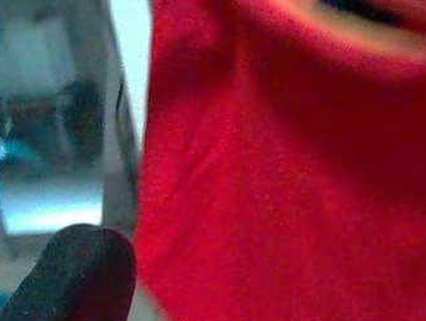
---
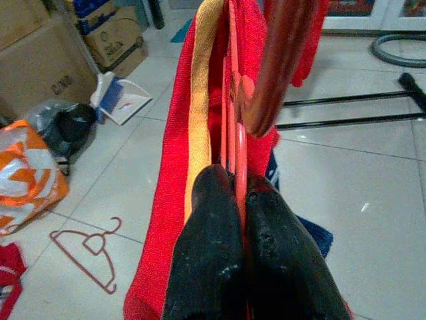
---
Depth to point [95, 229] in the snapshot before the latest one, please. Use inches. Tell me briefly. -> Point [95, 229] in the snapshot before the latest one sits about 3.8 in away.
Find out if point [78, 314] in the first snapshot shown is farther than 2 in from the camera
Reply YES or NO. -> YES
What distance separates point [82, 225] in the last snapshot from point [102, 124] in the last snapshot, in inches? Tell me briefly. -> It comes to 19.7 in.
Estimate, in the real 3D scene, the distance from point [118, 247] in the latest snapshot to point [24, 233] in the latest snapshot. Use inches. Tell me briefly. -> They're about 14.9 in apart.
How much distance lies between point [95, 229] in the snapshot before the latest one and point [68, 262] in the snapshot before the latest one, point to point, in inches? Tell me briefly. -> Close to 0.6 in.
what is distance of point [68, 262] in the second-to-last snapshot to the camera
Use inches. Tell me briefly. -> Somewhere near 3.2 in.
